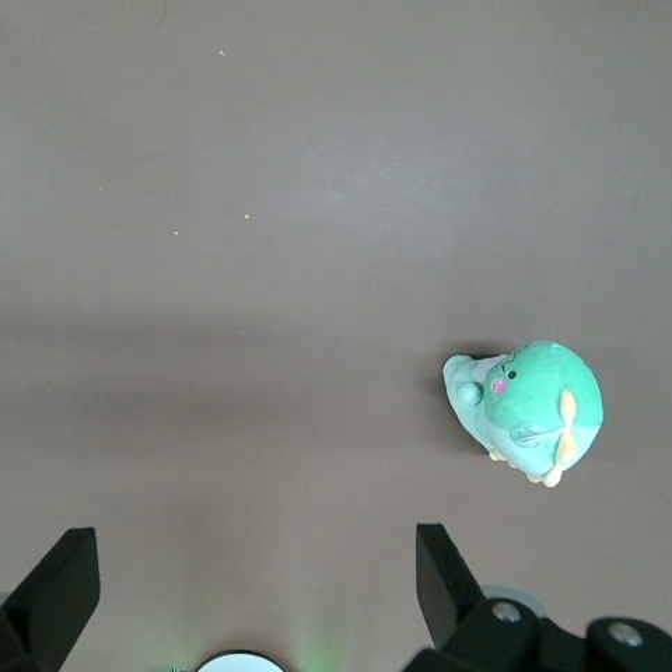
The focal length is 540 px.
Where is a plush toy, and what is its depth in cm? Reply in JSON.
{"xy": [531, 406], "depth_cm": 47.8}
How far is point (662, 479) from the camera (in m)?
0.67
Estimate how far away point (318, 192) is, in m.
0.61
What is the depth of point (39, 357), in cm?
65.1
